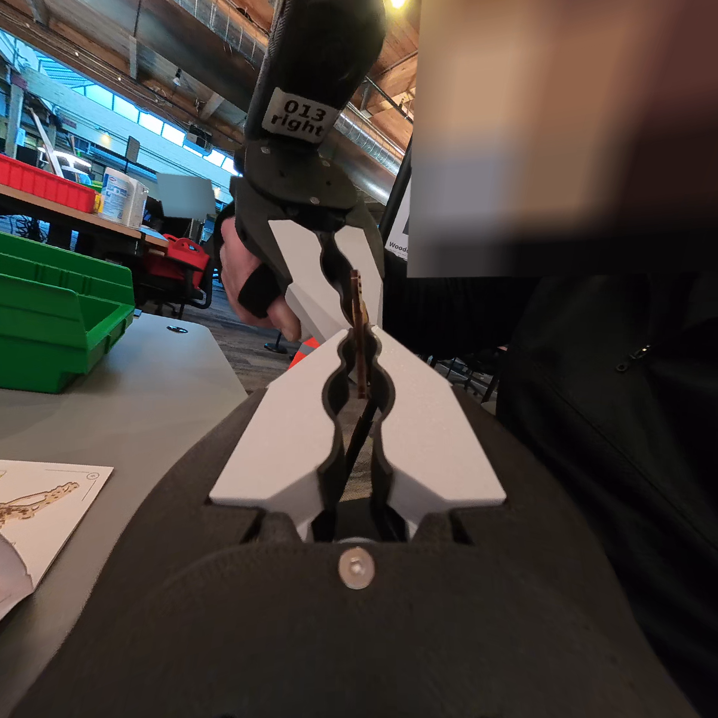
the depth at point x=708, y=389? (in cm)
Point x=708, y=389 sits about 19.0 centimetres away.

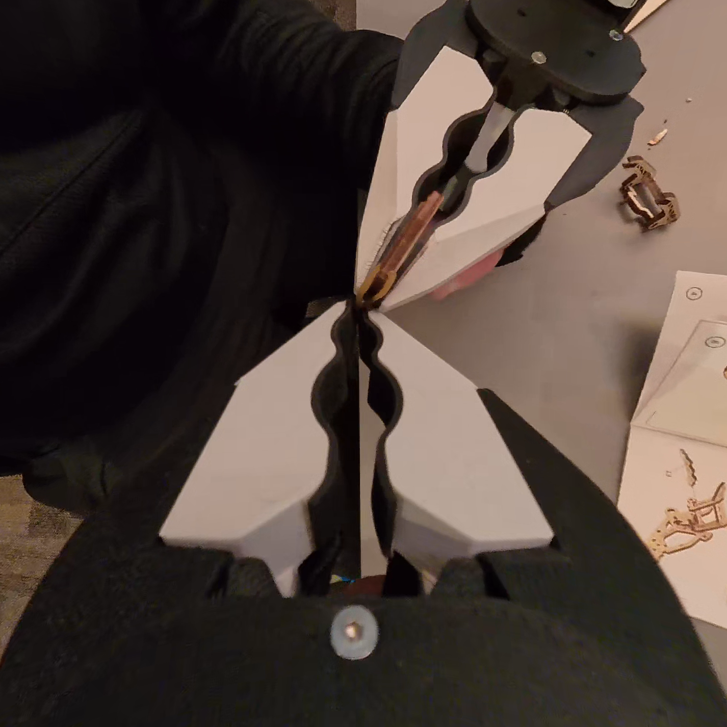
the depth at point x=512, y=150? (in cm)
Point x=512, y=150 sits about 13.7 centimetres away.

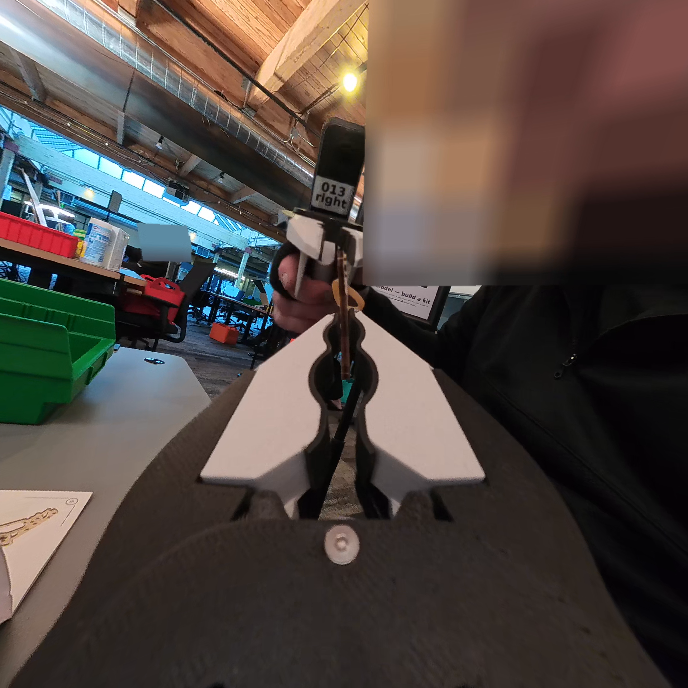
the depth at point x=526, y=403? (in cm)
Point x=526, y=403 sits about 27.0 centimetres away.

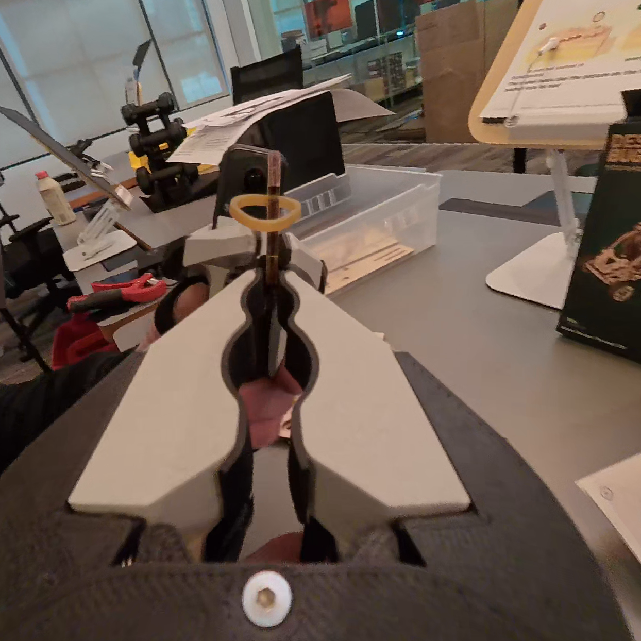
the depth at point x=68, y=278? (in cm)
Point x=68, y=278 sits about 209.1 centimetres away.

